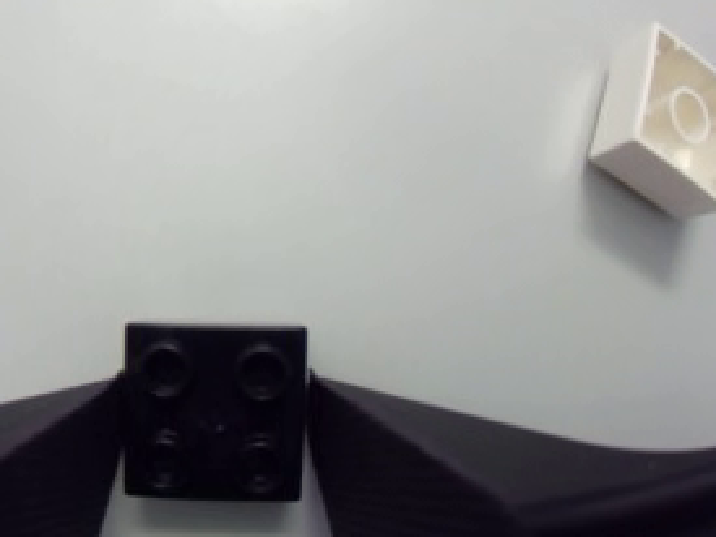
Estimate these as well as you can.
Question: distance the spot at (696, 361) and the black duplo brick @ (217, 410)
Answer: 0.12 m

Question: So how far away from us is the black duplo brick @ (217, 410) in this picture?
Answer: 0.09 m

Question: Need the camera-distance difference: the spot at (696, 361) minus the spot at (66, 535).
Answer: 0.07 m

Question: Please estimate how far the spot at (225, 207) lies from the spot at (9, 56).
Answer: 0.06 m

Question: Tell me the distance between the camera and the spot at (259, 29).
Answer: 0.12 m

Question: So how far is the spot at (32, 19) from the spot at (527, 350)?
Answer: 0.13 m

Question: Compute the norm of the vector from the spot at (259, 29) to the spot at (66, 535).
Answer: 0.11 m

Question: Give me the range from the camera to the spot at (527, 350).
Answer: 0.13 m

